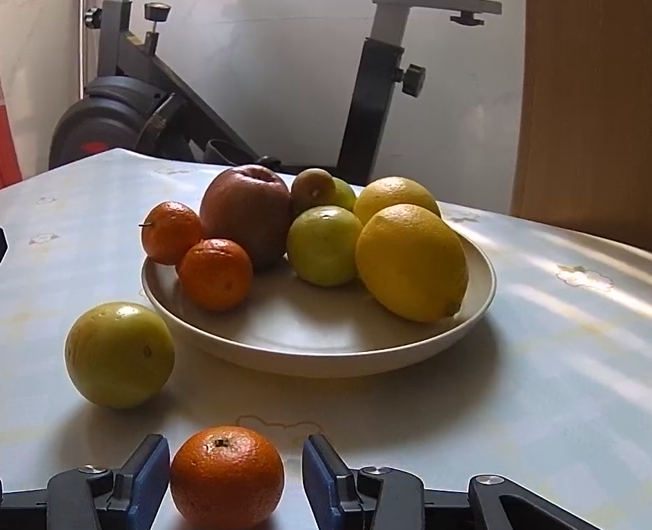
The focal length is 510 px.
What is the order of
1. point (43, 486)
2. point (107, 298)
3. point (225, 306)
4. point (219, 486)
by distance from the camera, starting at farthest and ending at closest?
point (107, 298) → point (225, 306) → point (43, 486) → point (219, 486)

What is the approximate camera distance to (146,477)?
9.9 centimetres

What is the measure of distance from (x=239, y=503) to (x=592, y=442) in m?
0.16

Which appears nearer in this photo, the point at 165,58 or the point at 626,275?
the point at 626,275

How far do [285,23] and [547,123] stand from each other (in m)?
0.84

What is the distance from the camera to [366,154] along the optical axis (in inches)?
33.81

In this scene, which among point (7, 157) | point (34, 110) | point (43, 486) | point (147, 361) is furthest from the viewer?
point (34, 110)

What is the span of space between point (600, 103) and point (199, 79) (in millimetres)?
1071

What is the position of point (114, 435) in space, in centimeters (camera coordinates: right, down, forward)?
(-8.6, 6.9, 19.1)

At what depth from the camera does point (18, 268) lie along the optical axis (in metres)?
0.33

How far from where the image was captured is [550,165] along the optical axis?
1.493 feet

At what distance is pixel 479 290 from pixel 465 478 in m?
0.12

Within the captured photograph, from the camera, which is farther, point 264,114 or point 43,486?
point 264,114

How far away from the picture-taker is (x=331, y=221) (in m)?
0.29

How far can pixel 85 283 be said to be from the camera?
1.015 feet

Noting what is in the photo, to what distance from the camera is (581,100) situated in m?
0.42

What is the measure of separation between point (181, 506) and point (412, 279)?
0.15m

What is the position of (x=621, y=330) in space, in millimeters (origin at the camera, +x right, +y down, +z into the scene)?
(182, 33, 276)

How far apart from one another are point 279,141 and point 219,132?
0.993ft

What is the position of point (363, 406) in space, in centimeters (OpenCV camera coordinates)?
(1.7, 6.0, 21.4)

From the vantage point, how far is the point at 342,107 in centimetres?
113.9

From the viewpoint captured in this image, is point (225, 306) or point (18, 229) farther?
point (18, 229)

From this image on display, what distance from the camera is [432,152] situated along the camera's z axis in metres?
1.09
